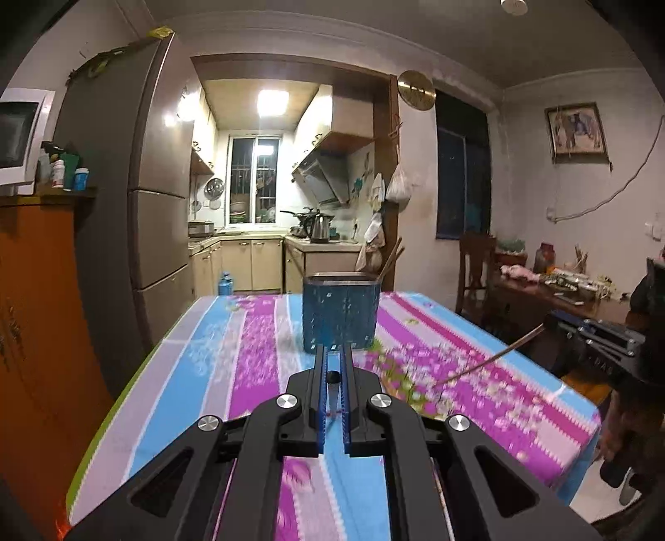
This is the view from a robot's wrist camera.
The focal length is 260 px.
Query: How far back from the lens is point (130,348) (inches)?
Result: Close to 29.3in.
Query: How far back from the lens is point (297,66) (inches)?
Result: Close to 50.0in.
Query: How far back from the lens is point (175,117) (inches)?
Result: Close to 31.3in.
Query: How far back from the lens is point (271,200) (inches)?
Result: Close to 141.7in.
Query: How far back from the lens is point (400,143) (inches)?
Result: Close to 61.3in.
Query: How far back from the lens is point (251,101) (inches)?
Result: Close to 87.3in.
